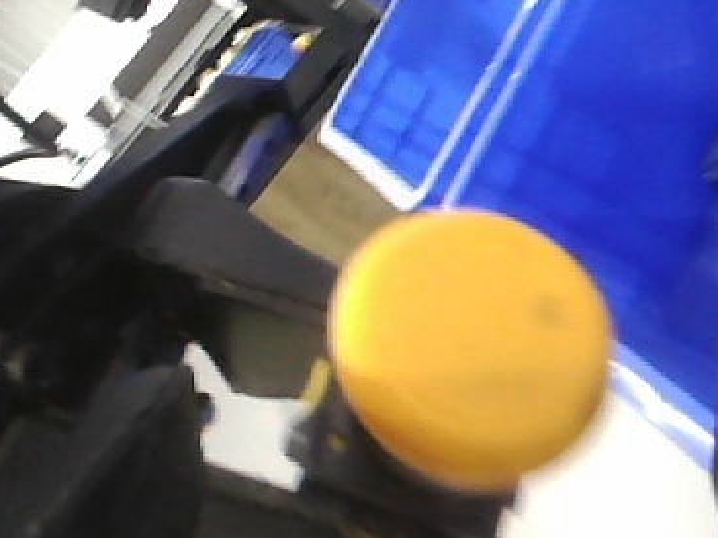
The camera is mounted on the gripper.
> Is the yellow button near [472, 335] too wide to fit between gripper fingers opened all the way to 8 cm? (yes/no)
no
> Which direction must the yellow button be moved, horizontally, to be centred in the photograph?
left
